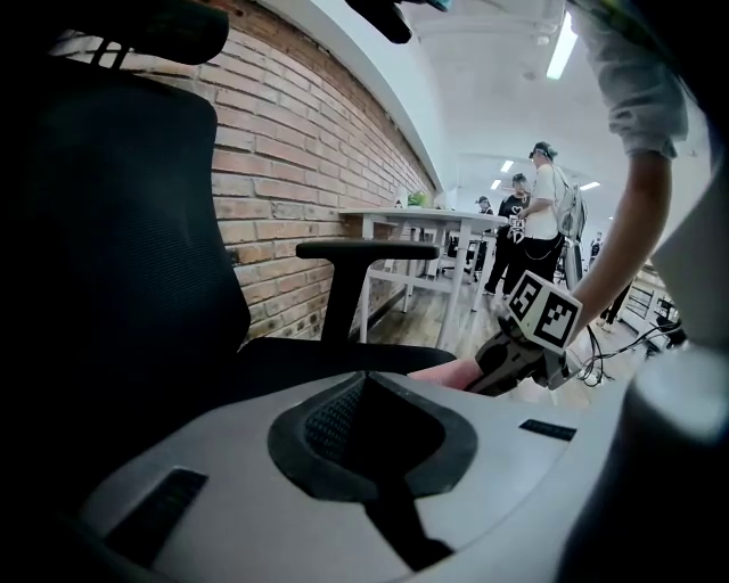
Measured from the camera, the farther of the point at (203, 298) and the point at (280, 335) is the point at (280, 335).
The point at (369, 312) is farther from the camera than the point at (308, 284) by 56.8 centimetres.
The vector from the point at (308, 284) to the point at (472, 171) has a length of 376.2 centimetres.
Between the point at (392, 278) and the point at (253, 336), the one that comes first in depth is the point at (253, 336).
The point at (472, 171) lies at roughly 263.9 centimetres from the camera.
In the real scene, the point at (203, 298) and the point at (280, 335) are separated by 37.6 centimetres, point to point.
